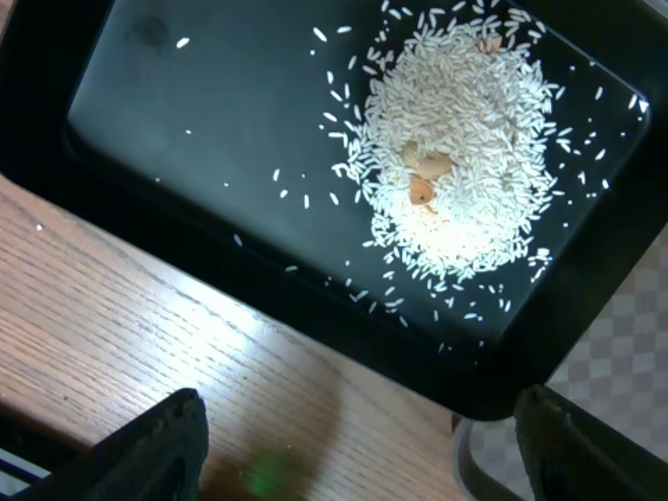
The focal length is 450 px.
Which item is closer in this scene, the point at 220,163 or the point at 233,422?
the point at 220,163

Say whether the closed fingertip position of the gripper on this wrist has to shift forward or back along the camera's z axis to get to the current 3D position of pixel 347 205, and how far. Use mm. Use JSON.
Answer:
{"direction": "forward", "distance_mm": 132}

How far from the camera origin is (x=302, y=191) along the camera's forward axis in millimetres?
226

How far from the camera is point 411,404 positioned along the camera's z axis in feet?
0.852

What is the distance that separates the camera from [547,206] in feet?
0.737

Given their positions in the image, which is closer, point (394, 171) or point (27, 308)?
point (394, 171)

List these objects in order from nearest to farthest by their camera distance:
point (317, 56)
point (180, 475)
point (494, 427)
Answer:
point (180, 475) → point (317, 56) → point (494, 427)

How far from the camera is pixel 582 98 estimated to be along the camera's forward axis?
211 millimetres

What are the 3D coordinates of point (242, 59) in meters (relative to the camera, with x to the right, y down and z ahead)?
(-0.042, -0.089, 0.211)

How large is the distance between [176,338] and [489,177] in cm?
18.5

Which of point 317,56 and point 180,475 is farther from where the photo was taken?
point 317,56

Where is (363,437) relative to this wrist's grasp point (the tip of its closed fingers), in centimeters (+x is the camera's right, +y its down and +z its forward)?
(1.4, 7.7, 17.1)

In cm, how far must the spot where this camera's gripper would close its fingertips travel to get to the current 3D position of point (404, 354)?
14.4

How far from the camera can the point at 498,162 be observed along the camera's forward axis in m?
0.213

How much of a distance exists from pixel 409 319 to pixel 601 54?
15.9 cm

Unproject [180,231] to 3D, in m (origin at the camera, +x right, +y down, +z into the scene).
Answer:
(-0.075, -0.009, 0.226)

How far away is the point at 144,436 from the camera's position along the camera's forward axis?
7.4cm

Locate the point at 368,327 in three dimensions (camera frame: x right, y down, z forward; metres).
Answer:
(0.018, 0.040, 0.236)

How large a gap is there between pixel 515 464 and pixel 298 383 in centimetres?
14.0

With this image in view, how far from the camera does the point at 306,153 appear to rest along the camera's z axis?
22.1 centimetres

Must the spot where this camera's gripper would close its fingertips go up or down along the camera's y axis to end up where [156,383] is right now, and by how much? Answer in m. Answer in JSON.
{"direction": "down", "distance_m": 0.041}

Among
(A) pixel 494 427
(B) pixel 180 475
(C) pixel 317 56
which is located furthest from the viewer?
(A) pixel 494 427

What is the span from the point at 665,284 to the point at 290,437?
0.228 metres

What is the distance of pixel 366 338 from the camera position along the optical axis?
22.7 centimetres

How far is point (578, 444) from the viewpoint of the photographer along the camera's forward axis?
7.2 centimetres

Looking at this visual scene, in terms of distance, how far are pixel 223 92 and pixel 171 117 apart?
28 millimetres

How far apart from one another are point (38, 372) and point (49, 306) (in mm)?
41
